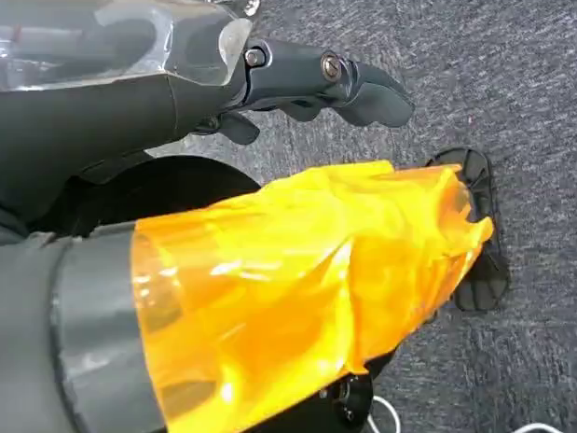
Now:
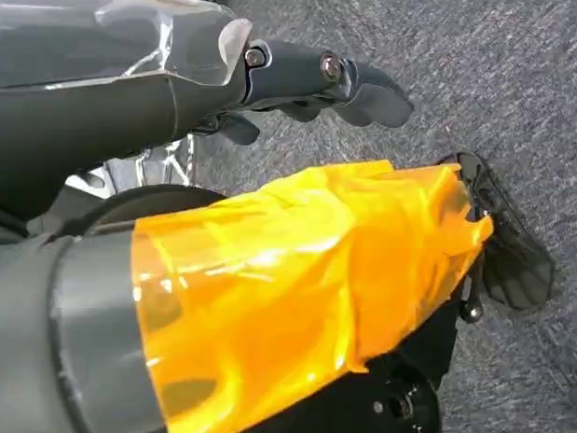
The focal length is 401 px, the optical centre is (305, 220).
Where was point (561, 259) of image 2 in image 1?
[517, 282]
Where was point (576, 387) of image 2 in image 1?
[480, 386]
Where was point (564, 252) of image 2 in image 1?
[522, 276]
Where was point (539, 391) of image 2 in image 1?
[448, 378]
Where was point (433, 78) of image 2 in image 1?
[476, 62]
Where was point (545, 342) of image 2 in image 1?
[472, 343]
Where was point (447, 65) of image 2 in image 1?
[495, 54]
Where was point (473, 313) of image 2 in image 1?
hidden
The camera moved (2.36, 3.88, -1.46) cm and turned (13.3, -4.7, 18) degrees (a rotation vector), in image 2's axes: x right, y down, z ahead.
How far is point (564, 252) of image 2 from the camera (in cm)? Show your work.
Same point in image 1: (522, 276)
Lens distortion: small
Without the rotation = (522, 276) rotated by (-13.3, 4.7, -18) degrees = (599, 295)
Parallax in y = 295 - 252 = 43 px
Pixels from centre = 295 - 220 = 75 px
Depth = (focal length * move down - pixels from centre * move ahead) / parallax = (401 * 3.88 - 75 * (-1.46)) / 43 = (1555.88 - (-109.5)) / 43 = 1665.38 / 43 = 38.7 cm
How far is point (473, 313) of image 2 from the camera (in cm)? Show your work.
Same point in image 1: hidden, so can't triangulate
Estimated depth ~ 31.8 cm
